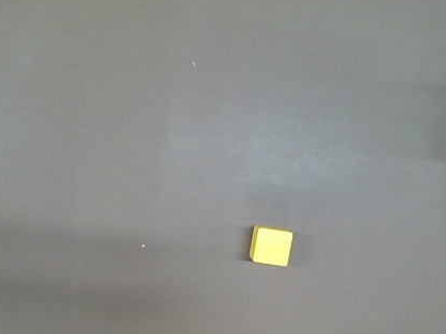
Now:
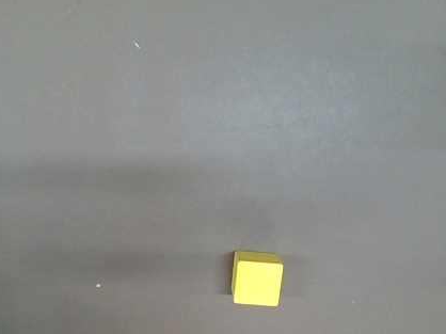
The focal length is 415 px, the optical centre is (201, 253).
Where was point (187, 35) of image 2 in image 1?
[231, 60]
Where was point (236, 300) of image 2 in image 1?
[254, 259]
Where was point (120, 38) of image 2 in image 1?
[181, 58]
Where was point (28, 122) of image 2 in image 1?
[104, 113]
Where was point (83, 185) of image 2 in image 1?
[141, 164]
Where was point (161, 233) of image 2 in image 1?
[197, 207]
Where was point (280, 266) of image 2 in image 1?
[290, 234]
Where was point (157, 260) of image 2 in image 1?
[192, 229]
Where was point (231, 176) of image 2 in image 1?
[255, 166]
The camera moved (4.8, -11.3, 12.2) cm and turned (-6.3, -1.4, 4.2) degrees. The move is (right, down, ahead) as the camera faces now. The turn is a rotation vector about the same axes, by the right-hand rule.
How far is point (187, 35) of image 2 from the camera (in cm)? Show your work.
In image 1: (231, 60)
Lens distortion: small
Corrected for the turn = (231, 60) rotated by (6.3, 1.4, -4.2) degrees = (226, -1)
Parallax in x = 226 - 187 = 39 px
Pixels from centre = 226 - 201 = 25 px
Depth = (focal length × move right - pixels from centre × move ahead) / parallax = (415 × 4.8 - 25 × 12.2) / 39 = (1992 - 305) / 39 = 1687 / 39 = 43.3 cm
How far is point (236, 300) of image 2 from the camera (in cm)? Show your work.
In image 1: (254, 259)
Lens distortion: small
Corrected for the turn = (254, 259) rotated by (6.3, 1.4, -4.2) degrees = (263, 209)
Parallax in y = 209 - 300 = -91 px
Pixels from centre = 209 - 253 = -44 px
Depth = (focal length × move down - pixels from centre × move ahead) / parallax = (415 × (-11.3) - (-44) × 12.2) / (-91) = (-4689.5 - (-536.8)) / (-91) = -4152.7 / (-91) = 45.6 cm
